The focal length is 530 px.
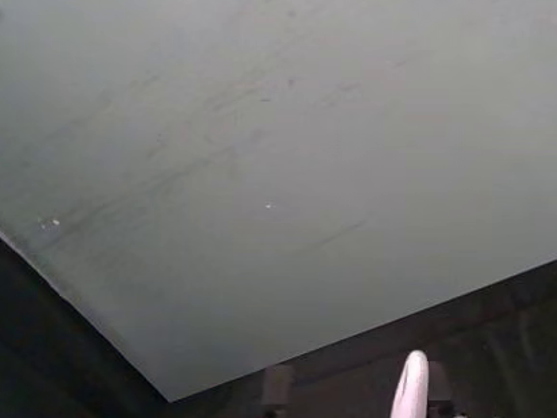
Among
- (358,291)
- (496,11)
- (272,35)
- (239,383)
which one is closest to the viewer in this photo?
(239,383)

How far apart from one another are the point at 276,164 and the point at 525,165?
0.340 metres

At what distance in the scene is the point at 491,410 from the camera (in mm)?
341

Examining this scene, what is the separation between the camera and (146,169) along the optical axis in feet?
2.623

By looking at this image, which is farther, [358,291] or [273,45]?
[358,291]

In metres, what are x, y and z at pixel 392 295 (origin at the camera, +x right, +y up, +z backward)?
(0.181, -0.137, -0.837)

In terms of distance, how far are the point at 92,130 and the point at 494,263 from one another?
62.0 cm

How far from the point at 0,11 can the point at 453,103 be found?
60.6cm

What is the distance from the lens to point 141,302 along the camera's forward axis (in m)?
0.937

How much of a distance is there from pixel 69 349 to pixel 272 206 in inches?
17.34

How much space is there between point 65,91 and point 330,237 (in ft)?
1.414

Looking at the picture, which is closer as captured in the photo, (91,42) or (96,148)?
(91,42)

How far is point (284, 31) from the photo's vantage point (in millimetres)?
661

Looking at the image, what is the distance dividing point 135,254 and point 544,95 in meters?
0.653

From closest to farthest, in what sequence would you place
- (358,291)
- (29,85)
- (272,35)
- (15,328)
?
(272,35), (29,85), (358,291), (15,328)

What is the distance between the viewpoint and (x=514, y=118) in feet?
2.170

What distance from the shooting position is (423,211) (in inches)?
29.61

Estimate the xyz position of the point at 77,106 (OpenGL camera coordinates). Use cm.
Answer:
(-28.2, 14.6, -76.7)

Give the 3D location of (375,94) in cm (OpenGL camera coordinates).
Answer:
(12.6, 14.9, -68.0)

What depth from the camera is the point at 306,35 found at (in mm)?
659

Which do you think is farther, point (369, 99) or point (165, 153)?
point (165, 153)

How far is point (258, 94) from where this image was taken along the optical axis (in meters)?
0.709

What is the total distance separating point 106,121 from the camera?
0.771 m
